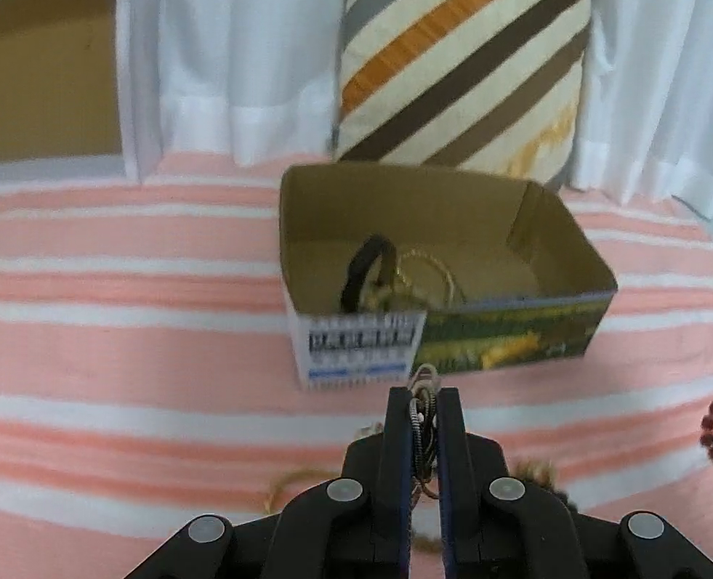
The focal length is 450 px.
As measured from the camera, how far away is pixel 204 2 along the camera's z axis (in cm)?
51.6

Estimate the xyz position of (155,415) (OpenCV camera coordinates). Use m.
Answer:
(-0.151, 0.091, 0.301)

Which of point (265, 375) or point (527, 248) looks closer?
point (265, 375)

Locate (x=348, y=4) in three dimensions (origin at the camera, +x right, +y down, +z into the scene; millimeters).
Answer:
(-23, -387, 525)

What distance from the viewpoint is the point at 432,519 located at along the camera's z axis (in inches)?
10.17

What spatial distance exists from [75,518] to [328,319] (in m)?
0.226

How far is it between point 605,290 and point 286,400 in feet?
0.948

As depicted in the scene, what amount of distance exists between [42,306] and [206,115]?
375 mm

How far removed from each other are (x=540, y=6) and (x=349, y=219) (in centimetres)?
43.0

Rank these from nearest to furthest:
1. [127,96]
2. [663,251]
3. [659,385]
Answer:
[659,385] < [127,96] < [663,251]

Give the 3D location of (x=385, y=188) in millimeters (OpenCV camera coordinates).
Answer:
(28, -102, 446)

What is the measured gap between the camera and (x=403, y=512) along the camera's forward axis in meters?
0.074

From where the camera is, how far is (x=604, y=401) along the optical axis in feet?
1.130

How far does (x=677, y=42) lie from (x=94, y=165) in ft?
3.049

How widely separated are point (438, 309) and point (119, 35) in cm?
48.4

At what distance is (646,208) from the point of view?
697 millimetres

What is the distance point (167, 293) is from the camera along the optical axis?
0.402 metres

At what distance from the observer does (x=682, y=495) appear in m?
0.266

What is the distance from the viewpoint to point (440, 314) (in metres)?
0.304

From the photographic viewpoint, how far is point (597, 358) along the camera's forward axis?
385mm

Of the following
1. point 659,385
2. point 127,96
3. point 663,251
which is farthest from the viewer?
point 663,251
